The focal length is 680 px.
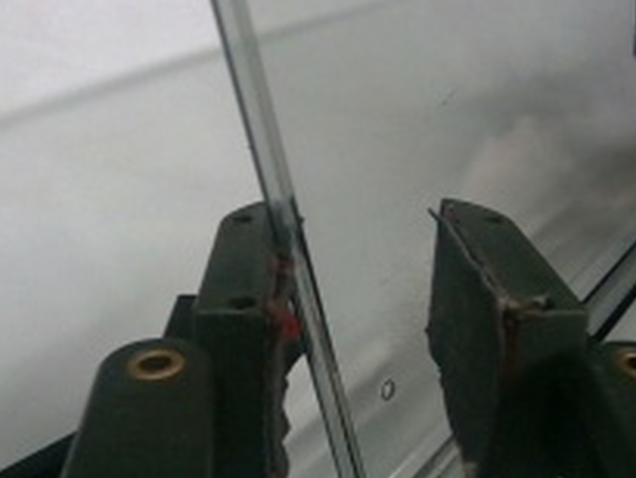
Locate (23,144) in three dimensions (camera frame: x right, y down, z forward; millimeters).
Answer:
(-83, -27, 186)

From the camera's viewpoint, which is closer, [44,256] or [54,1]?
[44,256]

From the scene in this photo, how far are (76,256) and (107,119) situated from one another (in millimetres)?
52

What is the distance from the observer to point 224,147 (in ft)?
0.688

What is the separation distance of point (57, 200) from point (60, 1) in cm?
9.0

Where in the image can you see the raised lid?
(448, 63)

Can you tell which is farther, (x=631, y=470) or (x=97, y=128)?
(x=97, y=128)

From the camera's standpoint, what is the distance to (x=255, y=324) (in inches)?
2.87

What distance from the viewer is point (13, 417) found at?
0.140m

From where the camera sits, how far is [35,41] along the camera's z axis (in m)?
0.212

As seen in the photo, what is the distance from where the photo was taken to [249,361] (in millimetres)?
73

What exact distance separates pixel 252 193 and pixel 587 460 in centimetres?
14.8

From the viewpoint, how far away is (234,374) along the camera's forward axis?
0.242ft

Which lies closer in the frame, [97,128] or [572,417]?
[572,417]

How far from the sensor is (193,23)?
24.5cm

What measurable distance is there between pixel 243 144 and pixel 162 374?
153mm

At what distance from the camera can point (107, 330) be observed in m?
0.159

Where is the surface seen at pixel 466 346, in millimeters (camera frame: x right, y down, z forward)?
(18, 13, 84)
